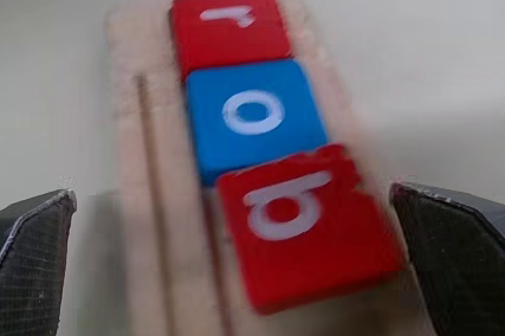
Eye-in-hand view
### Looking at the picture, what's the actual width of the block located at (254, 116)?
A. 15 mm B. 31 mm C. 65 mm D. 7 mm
B. 31 mm

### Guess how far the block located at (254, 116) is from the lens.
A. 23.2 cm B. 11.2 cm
B. 11.2 cm

